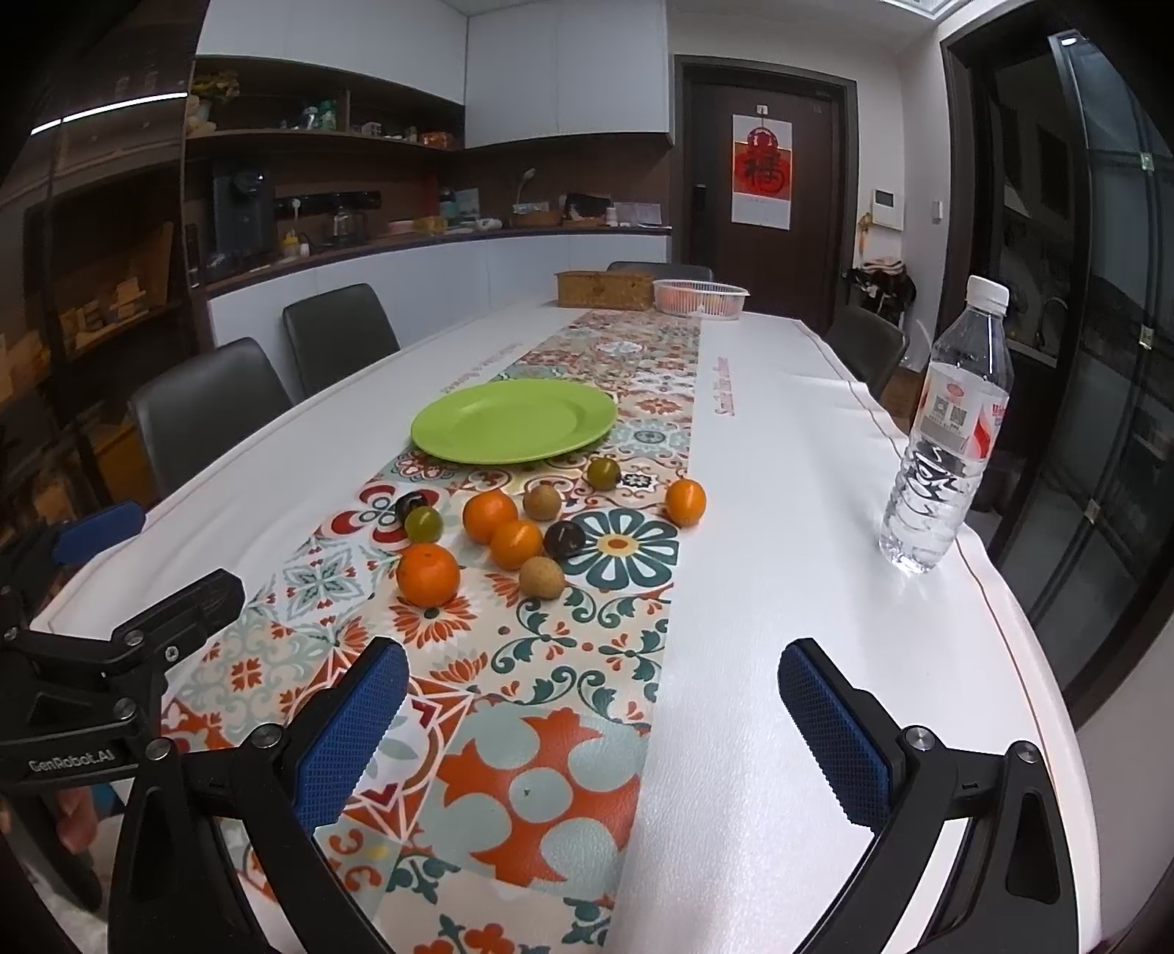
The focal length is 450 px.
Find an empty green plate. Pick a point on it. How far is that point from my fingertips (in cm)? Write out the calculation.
Where the fingertips would meet: at (597, 630), depth ≈ 12.9 cm
Empty green plate: at (514, 420), depth ≈ 49.0 cm
Ahead = object depth − fingertip depth = 49.0 − 12.9 = 36.1 cm
Right of the fingertips ≈ -8.9 cm
Down from the fingertips ≈ -13.0 cm
Distance = √(ahead² + right² + down²) = √(36.1² + (-8.9)² + (-13.0)²) = 39.4 cm
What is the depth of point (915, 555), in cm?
28.0
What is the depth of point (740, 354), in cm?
77.1
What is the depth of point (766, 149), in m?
1.76
